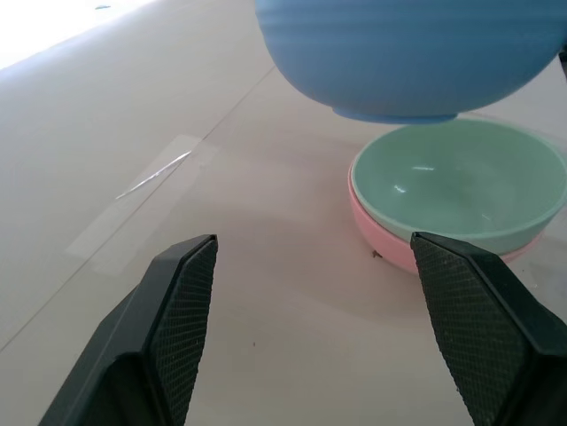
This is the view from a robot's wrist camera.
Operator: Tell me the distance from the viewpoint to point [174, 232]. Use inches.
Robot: Around 11.4 in.
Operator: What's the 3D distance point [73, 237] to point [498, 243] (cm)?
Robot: Around 31.1 cm.
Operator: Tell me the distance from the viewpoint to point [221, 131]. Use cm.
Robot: Around 38.6 cm.
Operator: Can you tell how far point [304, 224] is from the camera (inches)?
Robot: Around 11.2 in.
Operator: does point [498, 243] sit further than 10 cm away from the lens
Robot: Yes.
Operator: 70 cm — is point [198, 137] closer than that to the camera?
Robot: Yes.
